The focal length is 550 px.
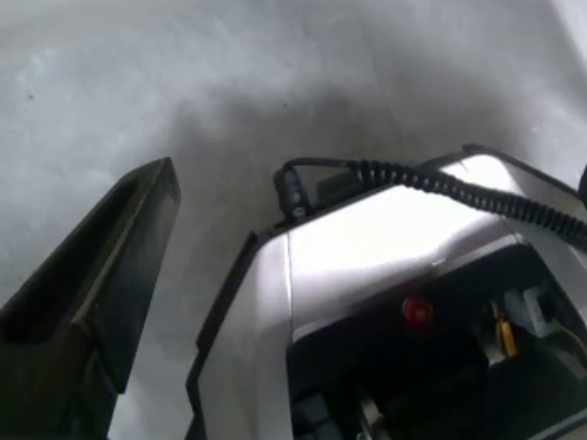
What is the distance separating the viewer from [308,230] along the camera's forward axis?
19.46 inches

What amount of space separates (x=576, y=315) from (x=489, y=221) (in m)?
0.133

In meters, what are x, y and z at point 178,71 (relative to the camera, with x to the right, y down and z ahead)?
(-0.141, -0.186, 0.681)

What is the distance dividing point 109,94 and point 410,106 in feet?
1.264

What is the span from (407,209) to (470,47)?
13.35 inches

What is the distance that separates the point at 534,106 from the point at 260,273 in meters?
0.493

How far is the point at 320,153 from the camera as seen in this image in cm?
72.0

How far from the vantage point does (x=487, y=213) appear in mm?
513

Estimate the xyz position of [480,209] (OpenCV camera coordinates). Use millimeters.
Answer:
(182, -10, 507)

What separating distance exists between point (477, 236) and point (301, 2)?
1.239 feet

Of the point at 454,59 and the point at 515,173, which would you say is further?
the point at 454,59

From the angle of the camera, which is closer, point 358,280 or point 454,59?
point 358,280

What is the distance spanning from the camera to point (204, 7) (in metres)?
0.669

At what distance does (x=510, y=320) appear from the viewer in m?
0.555

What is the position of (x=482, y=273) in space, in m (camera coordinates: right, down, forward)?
(0.193, 0.054, 0.537)

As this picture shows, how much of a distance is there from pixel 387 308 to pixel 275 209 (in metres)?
0.243

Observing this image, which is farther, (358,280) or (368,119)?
(368,119)

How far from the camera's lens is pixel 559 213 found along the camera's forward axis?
517 millimetres

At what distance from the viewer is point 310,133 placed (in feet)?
2.340

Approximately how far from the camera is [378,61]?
70.6 cm

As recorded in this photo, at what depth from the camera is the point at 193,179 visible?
706 millimetres
